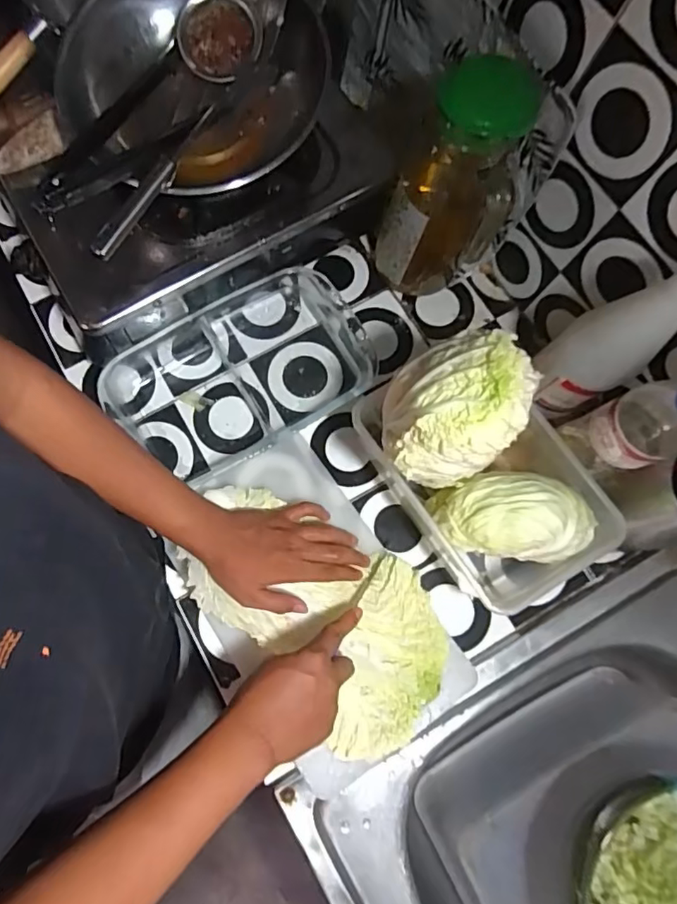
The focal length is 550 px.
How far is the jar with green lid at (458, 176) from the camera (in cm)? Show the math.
Endpoints: (510, 57), (411, 297)
Physical size ≈ 25.9 cm
Size in the image = √((510 − 411)² + (297 − 57)²) = 260 px
Distance from the camera = focal length × physical size ÷ size in the image = 550 × 25.9 ÷ 260 = 54.8 cm
